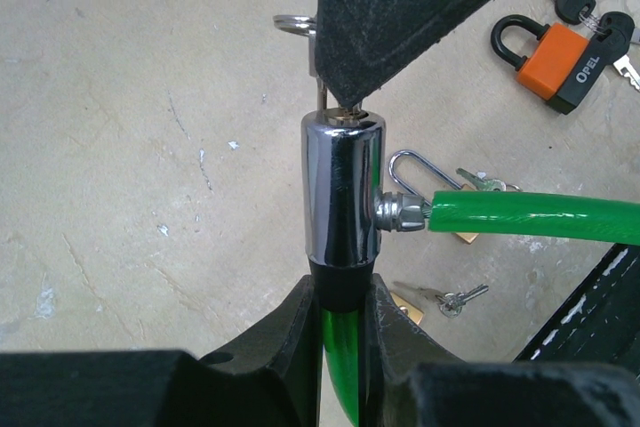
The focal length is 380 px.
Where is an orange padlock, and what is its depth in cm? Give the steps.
Pixel: (543, 70)
Endpoints: (496, 25), (569, 72)
Apparent span = √((569 − 496)² + (72 − 25)²) = 87 px
Physical span ≈ 5.7 cm
Distance = focal length × physical span / apparent span = 380 × 5.7 / 87 = 24.9 cm
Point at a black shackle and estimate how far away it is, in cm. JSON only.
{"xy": [520, 21], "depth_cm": 25.1}
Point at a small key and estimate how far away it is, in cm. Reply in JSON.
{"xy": [452, 302], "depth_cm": 24.6}
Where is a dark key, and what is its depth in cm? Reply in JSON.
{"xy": [570, 17], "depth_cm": 25.7}
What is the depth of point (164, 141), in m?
0.25
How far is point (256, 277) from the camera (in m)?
0.25
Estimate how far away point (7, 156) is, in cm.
24.6
